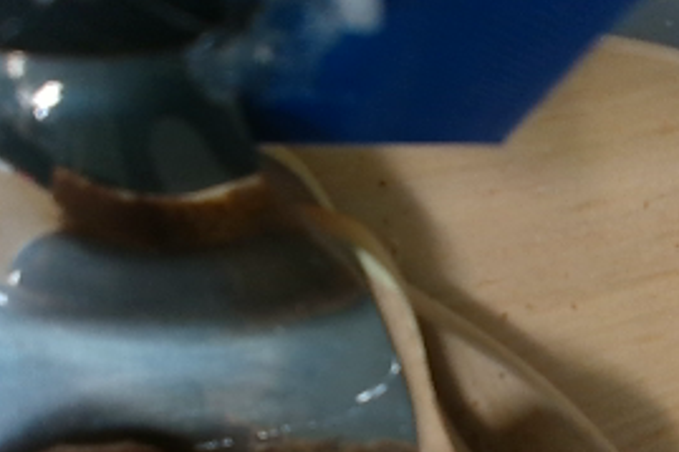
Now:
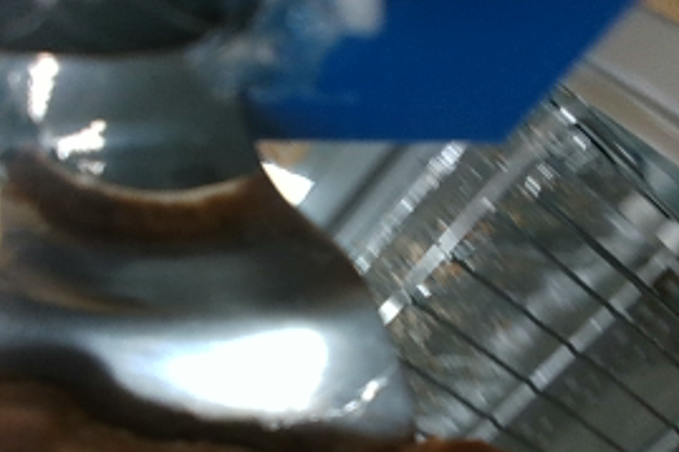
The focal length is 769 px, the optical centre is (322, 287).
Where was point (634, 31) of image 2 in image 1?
out of view
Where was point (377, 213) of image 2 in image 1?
out of view
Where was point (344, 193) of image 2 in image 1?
out of view
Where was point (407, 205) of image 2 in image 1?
out of view
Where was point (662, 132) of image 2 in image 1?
out of view
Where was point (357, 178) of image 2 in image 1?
out of view
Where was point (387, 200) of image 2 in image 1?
out of view
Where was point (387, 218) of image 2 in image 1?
out of view
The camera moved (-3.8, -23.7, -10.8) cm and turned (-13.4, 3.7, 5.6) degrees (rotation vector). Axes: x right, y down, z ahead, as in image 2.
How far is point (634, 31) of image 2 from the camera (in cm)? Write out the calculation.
In image 1: out of view, so can't triangulate
Depth ≈ 20.6 cm
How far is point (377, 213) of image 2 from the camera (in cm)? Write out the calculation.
In image 1: out of view, so can't triangulate
Depth ≈ 27.3 cm
